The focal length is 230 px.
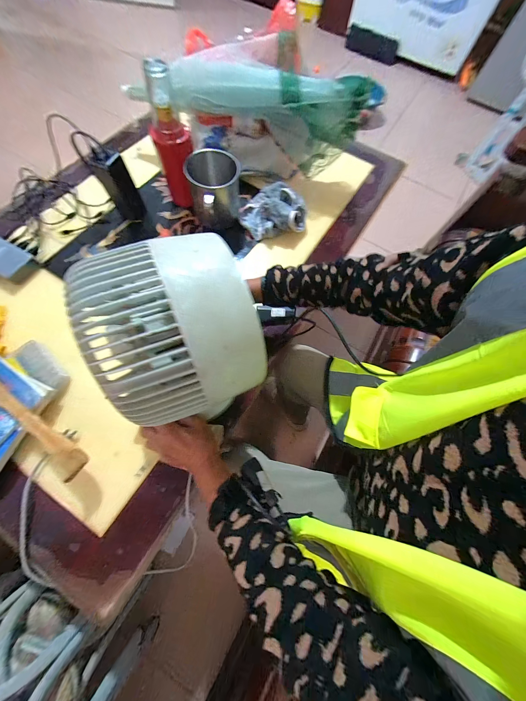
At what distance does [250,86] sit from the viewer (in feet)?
1.686

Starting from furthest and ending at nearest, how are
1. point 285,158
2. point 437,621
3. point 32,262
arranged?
point 285,158 → point 32,262 → point 437,621

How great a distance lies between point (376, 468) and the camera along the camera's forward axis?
0.273 meters

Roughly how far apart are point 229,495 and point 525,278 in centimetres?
35.0

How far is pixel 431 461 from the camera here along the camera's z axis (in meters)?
0.193

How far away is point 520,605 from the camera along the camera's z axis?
0.102m

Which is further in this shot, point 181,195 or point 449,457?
point 181,195

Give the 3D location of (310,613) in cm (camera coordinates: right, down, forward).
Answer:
(4.2, 23.3, 20.0)

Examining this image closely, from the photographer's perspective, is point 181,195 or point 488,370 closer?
point 488,370

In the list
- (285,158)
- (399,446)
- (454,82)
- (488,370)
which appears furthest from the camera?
(454,82)

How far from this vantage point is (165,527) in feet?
1.251

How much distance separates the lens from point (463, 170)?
4.590ft

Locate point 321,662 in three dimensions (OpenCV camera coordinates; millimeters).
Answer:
(44, 237, 171)

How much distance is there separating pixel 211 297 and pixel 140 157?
0.800 meters

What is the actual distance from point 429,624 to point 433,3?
3.024 metres

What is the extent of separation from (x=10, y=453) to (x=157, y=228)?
1.831 feet

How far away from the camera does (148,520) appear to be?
38.4 cm

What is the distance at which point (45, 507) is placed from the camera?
14.76 inches

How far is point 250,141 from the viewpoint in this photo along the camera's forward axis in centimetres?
60.0

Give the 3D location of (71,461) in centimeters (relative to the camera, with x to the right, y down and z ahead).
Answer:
(-30.6, 17.8, 36.0)

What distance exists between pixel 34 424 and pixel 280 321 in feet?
1.457

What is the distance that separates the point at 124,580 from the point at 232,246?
715 mm

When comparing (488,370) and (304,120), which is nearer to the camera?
(488,370)
